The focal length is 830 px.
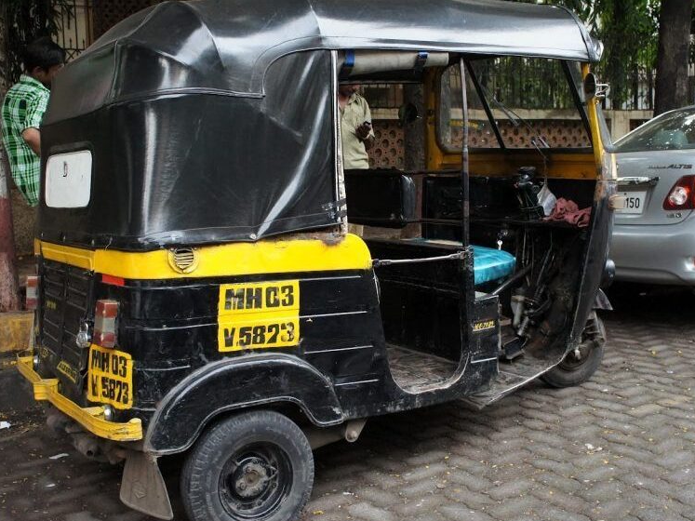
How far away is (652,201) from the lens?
591 cm

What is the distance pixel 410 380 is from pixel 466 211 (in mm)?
869

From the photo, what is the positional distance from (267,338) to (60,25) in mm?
7997

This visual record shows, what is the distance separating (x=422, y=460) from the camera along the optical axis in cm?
408

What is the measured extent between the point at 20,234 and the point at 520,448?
6.44 metres

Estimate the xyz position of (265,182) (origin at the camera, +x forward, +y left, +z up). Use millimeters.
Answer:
(3338, 331, 314)

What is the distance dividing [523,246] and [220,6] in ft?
8.35

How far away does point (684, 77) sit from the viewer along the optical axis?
9982mm

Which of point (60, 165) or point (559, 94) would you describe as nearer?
point (60, 165)

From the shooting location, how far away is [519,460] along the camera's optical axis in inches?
159

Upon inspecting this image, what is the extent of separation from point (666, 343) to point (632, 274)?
1.81 feet

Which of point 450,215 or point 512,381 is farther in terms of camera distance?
point 450,215

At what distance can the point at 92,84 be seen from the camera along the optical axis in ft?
11.3

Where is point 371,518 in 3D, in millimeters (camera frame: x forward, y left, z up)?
(3469, -101, -1078)

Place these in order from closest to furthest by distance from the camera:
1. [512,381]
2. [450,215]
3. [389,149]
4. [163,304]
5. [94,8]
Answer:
[163,304], [512,381], [450,215], [389,149], [94,8]

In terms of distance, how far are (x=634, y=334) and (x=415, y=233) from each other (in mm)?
2059

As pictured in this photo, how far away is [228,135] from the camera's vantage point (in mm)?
3230

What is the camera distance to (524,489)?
3.71 meters

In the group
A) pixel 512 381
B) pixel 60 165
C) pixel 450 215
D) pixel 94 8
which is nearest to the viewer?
pixel 60 165

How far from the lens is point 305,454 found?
3354 millimetres

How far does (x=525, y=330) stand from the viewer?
4.86 m

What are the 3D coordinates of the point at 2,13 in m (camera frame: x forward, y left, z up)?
(5.60, 2.35, 1.68)

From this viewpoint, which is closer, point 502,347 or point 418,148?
point 502,347
